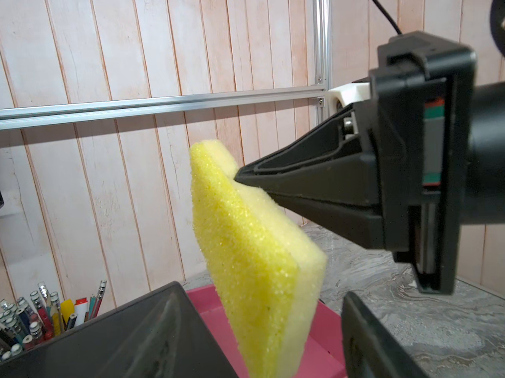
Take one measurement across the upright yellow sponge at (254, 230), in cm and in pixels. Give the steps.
True span ≈ 11.5 cm
Edges: (220, 141), (302, 355)
Span in pixels = √((302 − 220)² + (355 − 141)²) = 229 px
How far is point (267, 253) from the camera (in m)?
0.10
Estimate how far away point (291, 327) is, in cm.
9.7
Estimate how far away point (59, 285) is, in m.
0.47
